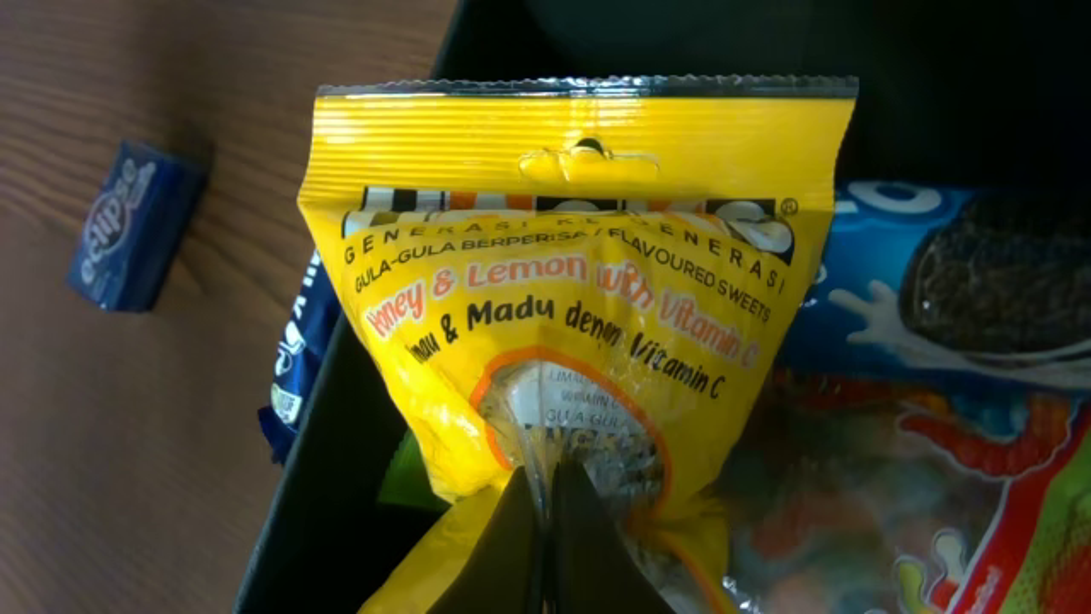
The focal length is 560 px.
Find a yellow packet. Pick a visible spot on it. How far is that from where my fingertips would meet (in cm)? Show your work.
Where the fingertips would meet: at (539, 507), depth ≈ 9.5 cm
Yellow packet: at (570, 224), depth ≈ 9.9 cm
Forward = object depth − fingertip depth = 9.9 − 9.5 = 0.4 cm
Right of the fingertips ≈ 0.6 cm
Down from the fingertips ≈ -4.9 cm
Distance = √(forward² + right² + down²) = √(0.4² + 0.6² + (-4.9)²) = 5.0 cm
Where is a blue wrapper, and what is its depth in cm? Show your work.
Position in the image: (133, 227)
Edges: (100, 307), (164, 155)
Apparent size = √((164 − 100)² + (307 − 155)²) = 165 px
Real size ≈ 7.6 cm
Depth = focal length × real size / apparent size = 560 × 7.6 / 165 = 25.8 cm
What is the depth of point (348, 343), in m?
0.132
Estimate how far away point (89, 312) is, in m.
0.289
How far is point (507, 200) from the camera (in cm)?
11.0
